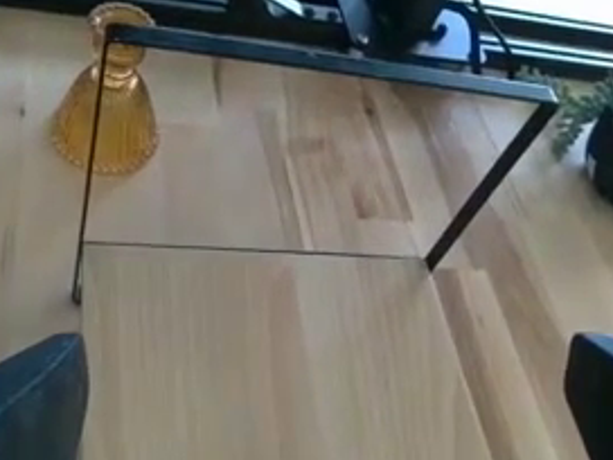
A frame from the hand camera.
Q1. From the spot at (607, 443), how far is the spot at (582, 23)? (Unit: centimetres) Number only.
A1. 71.2

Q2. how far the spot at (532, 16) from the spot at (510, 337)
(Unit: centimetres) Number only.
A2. 36.8

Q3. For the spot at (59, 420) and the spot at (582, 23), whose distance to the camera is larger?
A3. spot at (582, 23)

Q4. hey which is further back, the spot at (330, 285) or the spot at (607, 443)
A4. spot at (330, 285)

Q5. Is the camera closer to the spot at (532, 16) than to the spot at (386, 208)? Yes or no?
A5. No.

